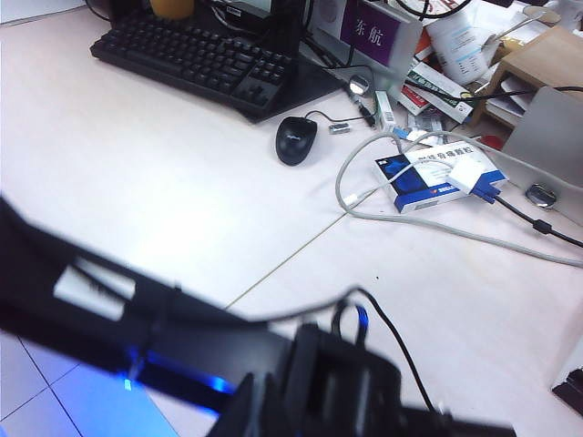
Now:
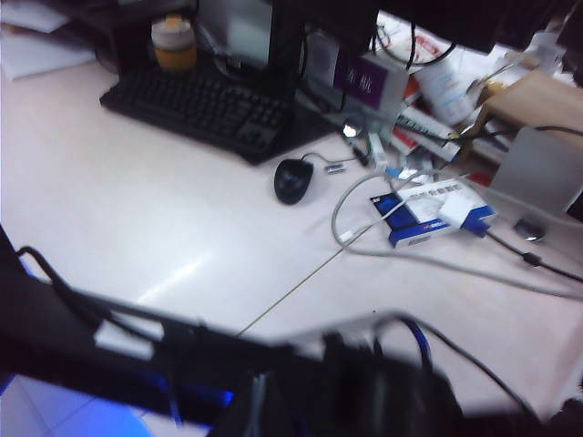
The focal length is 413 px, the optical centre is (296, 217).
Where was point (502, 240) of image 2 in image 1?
[512, 207]
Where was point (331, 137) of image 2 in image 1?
[336, 95]
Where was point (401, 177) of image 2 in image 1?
[409, 138]
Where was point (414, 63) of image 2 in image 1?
[427, 14]
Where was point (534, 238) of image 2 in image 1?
[545, 205]
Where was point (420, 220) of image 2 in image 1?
[428, 184]
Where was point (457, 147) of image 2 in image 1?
[470, 108]
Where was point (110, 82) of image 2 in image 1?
[102, 30]
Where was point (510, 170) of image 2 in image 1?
[525, 133]
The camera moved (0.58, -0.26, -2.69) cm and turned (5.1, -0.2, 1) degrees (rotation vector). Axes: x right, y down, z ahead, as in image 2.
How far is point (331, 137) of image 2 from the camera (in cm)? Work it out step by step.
Match in image 1: (336, 95)
Lens distortion: small
Without the rotation = (336, 95) rotated by (-5.1, 0.2, -1) degrees = (335, 133)
Disparity in x = 335 − 331 = 4 px, too small to triangulate
Estimated depth ≈ 83.1 cm
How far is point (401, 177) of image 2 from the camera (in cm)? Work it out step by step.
Match in image 1: (409, 138)
Lens distortion: small
Without the rotation = (409, 138) rotated by (-5.1, 0.2, -1) degrees = (408, 174)
Disparity in x = 408 − 401 = 7 px, too small to triangulate
Estimated depth ≈ 74.9 cm
